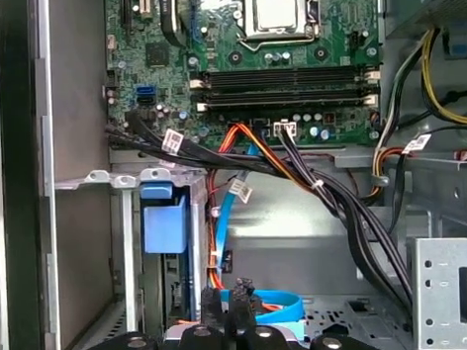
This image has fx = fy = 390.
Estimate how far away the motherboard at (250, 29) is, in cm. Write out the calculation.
True span ≈ 24.3 cm
Endpoints: (107, 29), (378, 29)
Span in pixels = 378 − 107 = 271 px
Distance from the camera = focal length × true span ÷ span in pixels = 390 × 24.3 ÷ 271 = 35.0 cm
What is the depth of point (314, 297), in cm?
36.2
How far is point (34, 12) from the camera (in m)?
0.212
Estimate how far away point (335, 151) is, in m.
0.351
